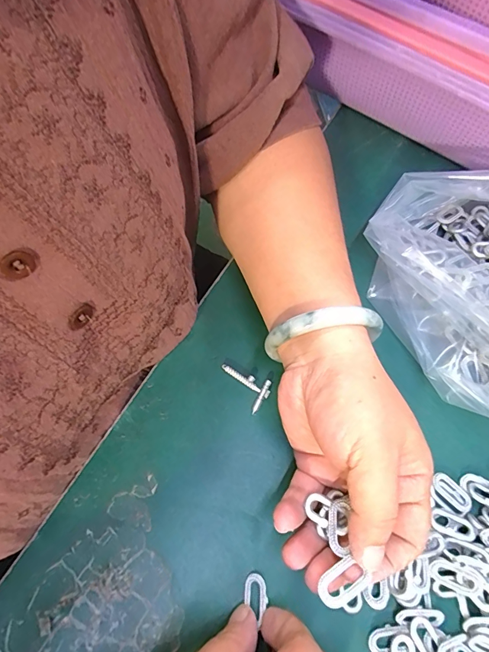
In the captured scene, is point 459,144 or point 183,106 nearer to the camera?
point 183,106

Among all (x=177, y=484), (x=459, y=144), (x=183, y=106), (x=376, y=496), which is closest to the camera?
(x=376, y=496)

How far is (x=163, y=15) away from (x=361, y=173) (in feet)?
0.714

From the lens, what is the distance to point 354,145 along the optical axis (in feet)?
1.161

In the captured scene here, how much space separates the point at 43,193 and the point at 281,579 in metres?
0.239

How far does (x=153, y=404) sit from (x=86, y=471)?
57 mm

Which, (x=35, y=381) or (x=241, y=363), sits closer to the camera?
(x=35, y=381)

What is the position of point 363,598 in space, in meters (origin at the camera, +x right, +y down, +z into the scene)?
(0.069, 0.158, 0.225)

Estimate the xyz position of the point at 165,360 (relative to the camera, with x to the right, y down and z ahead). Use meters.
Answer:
(-0.056, 0.024, 0.273)

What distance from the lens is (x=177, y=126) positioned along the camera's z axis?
221 millimetres

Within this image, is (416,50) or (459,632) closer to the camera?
(459,632)

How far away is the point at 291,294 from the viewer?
0.226 m

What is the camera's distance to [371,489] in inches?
6.72

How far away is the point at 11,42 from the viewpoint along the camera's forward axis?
136mm

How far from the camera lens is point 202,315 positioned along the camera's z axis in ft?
0.943

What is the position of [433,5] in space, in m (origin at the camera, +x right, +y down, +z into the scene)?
(0.127, -0.215, 0.261)

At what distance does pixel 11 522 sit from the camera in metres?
0.195

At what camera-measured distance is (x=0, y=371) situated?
0.543 feet

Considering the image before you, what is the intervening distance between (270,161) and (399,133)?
175 millimetres

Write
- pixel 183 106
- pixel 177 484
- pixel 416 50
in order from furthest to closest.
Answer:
pixel 416 50 > pixel 177 484 > pixel 183 106

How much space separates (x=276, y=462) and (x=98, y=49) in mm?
234

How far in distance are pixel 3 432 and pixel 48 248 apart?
3.22 inches

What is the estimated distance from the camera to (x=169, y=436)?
25.5 centimetres
